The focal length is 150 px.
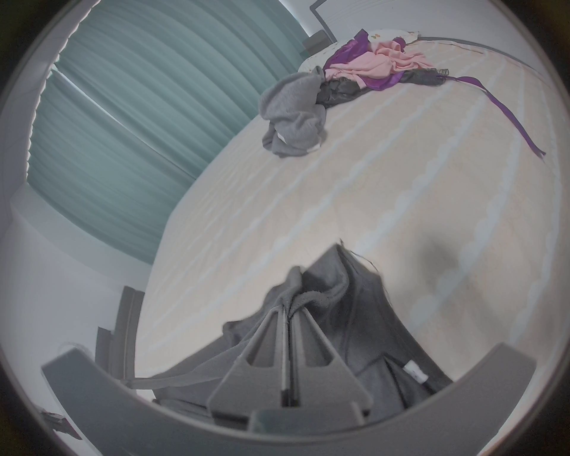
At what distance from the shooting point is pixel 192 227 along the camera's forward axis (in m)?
0.503

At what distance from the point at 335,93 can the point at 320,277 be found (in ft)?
1.340

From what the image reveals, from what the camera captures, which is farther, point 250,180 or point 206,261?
point 250,180

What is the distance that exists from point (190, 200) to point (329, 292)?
0.959 meters

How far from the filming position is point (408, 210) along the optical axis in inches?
4.76

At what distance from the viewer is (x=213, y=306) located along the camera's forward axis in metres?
0.228

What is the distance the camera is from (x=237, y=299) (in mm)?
202

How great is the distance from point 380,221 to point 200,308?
318 millimetres

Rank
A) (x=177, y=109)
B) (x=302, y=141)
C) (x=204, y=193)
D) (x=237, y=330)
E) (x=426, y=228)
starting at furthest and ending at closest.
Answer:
(x=177, y=109) > (x=204, y=193) > (x=302, y=141) > (x=237, y=330) > (x=426, y=228)

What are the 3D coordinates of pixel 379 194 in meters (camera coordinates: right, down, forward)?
(0.101, -0.036, 0.147)

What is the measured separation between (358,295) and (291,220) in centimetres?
12.8

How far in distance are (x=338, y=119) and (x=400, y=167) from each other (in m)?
0.197

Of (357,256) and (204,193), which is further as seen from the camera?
(204,193)

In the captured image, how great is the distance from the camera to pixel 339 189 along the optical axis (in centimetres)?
18.3

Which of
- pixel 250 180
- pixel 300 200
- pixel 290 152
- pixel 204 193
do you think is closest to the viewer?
pixel 300 200

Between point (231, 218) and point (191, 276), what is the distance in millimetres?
176

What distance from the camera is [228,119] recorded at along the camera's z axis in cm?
113.4

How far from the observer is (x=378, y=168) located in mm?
161

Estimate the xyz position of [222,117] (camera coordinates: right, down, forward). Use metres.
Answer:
(-0.546, -0.967, 1.109)

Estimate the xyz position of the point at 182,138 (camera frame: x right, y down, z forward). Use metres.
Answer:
(-0.920, -0.807, 1.099)

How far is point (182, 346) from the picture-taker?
9.18 inches

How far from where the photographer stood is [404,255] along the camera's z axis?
109mm

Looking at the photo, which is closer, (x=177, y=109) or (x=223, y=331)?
(x=223, y=331)
